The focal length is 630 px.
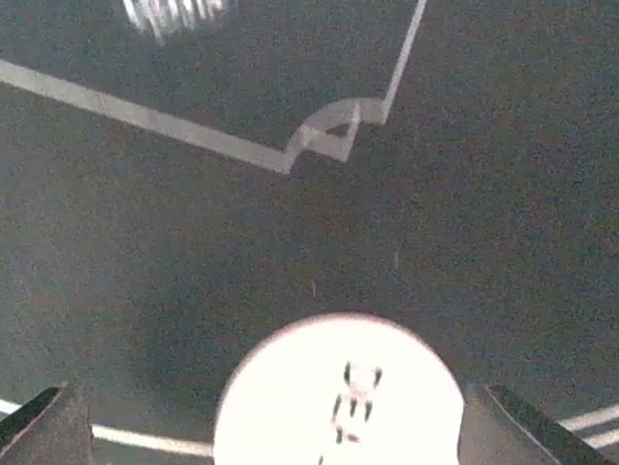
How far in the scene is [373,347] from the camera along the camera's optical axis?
0.113 m

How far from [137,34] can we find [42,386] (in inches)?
2.56

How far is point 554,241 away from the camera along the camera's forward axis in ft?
0.392

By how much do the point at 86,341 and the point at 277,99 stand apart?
0.181 ft

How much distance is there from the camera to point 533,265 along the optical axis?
12.0 centimetres

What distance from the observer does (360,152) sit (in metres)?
0.112

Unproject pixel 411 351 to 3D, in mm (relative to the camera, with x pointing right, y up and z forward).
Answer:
(18, -21, 114)

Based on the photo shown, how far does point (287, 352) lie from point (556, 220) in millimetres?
55

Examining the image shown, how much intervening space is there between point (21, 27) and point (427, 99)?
2.81 inches

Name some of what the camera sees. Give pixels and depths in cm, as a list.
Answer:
- white disc (338, 443): 11.6 cm

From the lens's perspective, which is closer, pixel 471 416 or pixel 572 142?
pixel 471 416

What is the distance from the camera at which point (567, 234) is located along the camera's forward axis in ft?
0.392

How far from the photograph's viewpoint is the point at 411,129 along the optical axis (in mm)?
112

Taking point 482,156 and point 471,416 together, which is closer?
point 471,416

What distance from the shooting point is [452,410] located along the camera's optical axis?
0.381 feet

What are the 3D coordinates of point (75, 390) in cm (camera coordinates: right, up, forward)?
(-3.3, -2.3, 8.7)

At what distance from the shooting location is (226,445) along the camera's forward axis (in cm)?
11.6
